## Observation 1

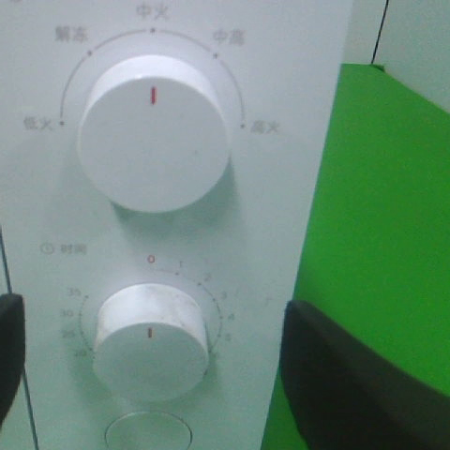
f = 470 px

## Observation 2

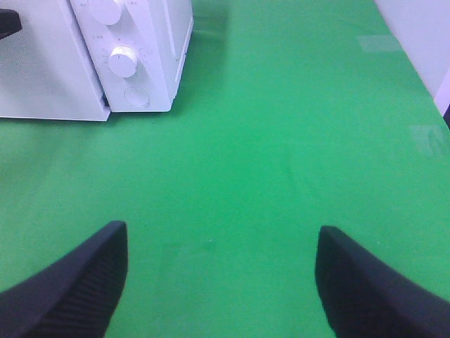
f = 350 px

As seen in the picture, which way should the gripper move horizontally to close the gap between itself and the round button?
left
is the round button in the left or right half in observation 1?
left
